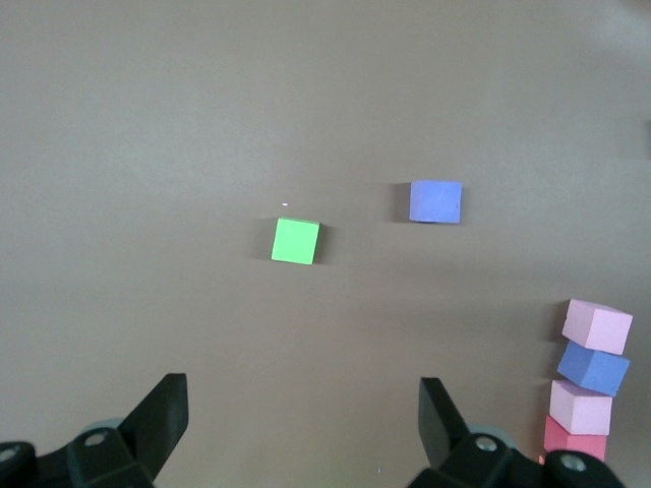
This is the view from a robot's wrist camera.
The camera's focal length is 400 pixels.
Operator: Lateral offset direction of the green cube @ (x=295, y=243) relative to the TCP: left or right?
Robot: Should be left.
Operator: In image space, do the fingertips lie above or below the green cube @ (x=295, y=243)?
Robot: In the shot, the fingertips are below the green cube @ (x=295, y=243).
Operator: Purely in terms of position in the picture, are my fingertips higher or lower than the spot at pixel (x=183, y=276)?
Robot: The fingertips are lower in the picture.
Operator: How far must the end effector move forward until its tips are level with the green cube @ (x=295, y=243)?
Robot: That'd be 409mm.
